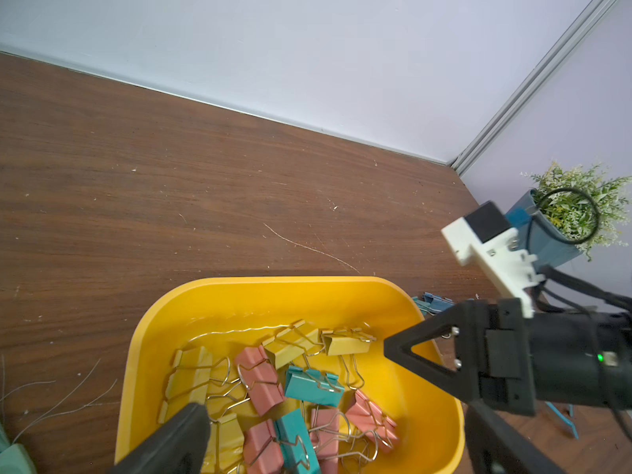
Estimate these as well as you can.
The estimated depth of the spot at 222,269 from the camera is 29 centimetres.
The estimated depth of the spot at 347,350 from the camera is 27 centimetres.
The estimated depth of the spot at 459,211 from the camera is 60 centimetres.
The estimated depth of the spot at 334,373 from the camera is 26 centimetres.
